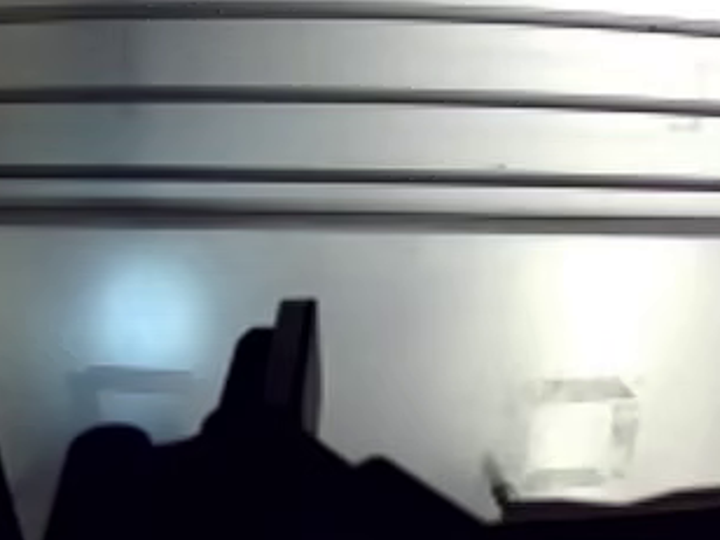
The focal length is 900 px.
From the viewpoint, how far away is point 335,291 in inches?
22.16

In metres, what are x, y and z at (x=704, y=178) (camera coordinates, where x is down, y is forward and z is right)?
(-0.056, 0.538, 0.218)

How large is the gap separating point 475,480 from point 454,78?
0.294 metres

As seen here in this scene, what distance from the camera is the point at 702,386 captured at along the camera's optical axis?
0.600 metres

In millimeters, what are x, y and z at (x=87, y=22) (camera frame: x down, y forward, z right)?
(-142, 489, -158)

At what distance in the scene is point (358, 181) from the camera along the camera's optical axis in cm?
53.9

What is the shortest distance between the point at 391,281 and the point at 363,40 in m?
0.150

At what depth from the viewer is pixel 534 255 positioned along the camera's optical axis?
0.549 metres

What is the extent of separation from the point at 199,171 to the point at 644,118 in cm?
27.1

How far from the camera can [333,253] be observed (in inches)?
21.50

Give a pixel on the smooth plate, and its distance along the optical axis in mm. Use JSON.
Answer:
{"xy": [683, 291], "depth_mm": 562}

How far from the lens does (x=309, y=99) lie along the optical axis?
51.5 centimetres

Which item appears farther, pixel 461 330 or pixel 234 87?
pixel 461 330

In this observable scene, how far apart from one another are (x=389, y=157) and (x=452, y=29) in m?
0.085

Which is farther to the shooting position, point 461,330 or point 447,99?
point 461,330

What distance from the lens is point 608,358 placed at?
0.587 m

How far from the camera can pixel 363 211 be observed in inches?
21.47

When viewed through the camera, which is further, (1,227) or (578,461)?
(578,461)
